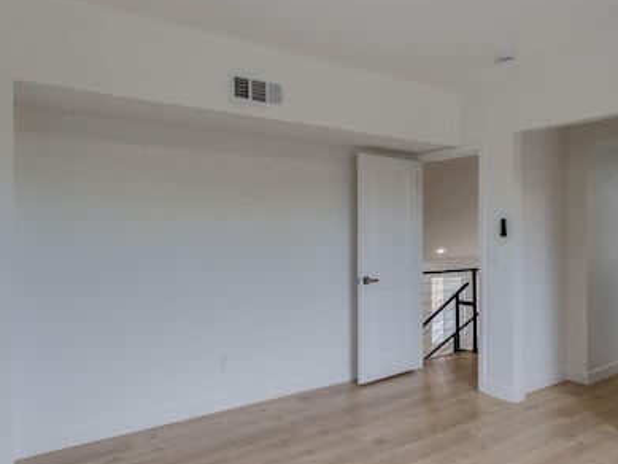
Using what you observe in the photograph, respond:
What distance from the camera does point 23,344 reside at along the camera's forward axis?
111 inches

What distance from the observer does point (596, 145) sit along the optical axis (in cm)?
424

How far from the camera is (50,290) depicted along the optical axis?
114 inches

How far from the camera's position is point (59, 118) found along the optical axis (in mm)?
2931

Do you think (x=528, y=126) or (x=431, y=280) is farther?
(x=431, y=280)

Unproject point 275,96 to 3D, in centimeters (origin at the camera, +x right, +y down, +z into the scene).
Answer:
(-22, -89, 311)

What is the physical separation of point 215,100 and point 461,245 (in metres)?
6.17

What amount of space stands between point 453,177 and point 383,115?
2.95m

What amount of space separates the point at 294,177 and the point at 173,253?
3.94 feet

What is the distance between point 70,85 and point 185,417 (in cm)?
234

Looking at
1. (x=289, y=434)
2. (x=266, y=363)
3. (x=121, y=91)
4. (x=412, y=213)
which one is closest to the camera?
(x=121, y=91)

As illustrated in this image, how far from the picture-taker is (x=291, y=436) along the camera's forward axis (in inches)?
126

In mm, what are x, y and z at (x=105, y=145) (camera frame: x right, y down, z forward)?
(-1338, -569, 3083)

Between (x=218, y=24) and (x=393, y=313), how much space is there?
2.89 meters

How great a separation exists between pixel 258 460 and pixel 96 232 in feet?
5.73

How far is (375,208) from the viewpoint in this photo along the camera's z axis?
4.31 meters

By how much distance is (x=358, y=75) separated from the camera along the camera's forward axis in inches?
140

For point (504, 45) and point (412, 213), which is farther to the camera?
point (412, 213)

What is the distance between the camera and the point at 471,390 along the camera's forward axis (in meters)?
4.13

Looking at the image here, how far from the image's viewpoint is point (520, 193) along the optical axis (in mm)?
3875

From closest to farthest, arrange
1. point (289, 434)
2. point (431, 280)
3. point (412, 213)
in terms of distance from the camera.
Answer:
point (289, 434) → point (412, 213) → point (431, 280)

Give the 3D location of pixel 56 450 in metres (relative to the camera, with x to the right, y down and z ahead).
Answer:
(-1.58, 1.36, 2.93)

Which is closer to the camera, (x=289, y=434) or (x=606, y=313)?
(x=289, y=434)
